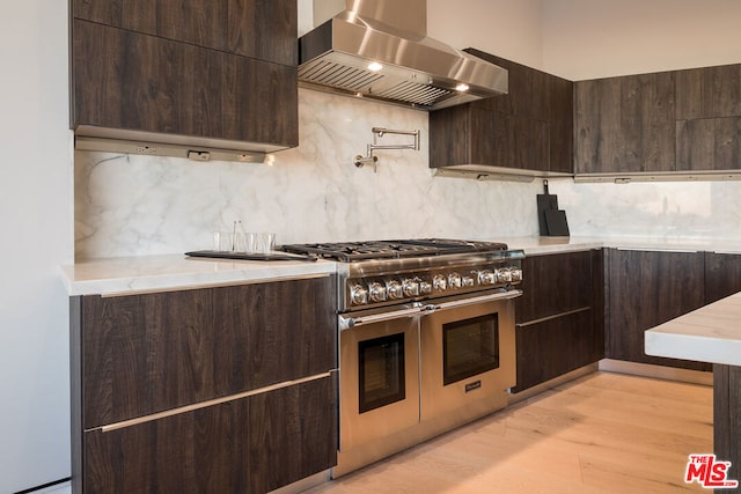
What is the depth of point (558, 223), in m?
4.438
